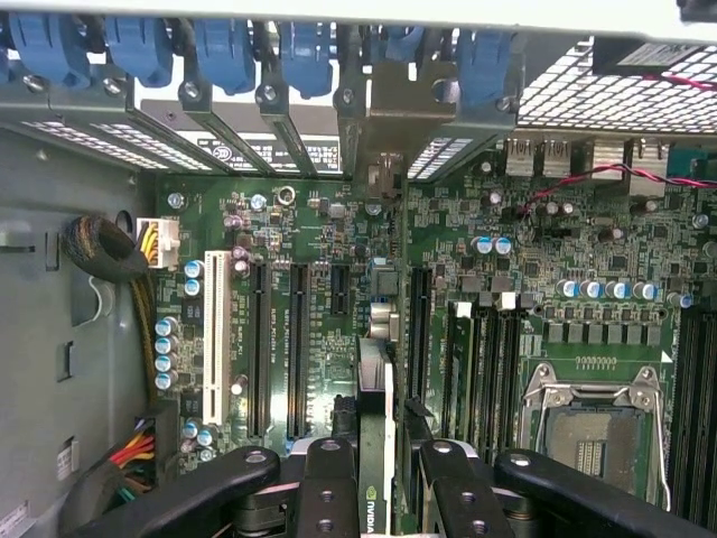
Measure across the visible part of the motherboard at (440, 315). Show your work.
True span ≈ 27.3 cm
Edge pixels: (158, 297), (679, 332)
Span in the image = sqrt((679 - 158)^2 + (332 - 297)^2) = 522 px
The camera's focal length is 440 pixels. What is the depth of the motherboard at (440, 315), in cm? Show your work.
Distance = focal length * true span / span in the image = 440 * 27.3 / 522 = 23.0 cm
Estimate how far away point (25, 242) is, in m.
0.145
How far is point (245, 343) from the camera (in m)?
0.227
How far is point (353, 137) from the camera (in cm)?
14.3
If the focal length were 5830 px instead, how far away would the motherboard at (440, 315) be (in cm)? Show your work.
Distance = focal length * true span / span in the image = 5830 * 27.3 / 522 = 304.9 cm
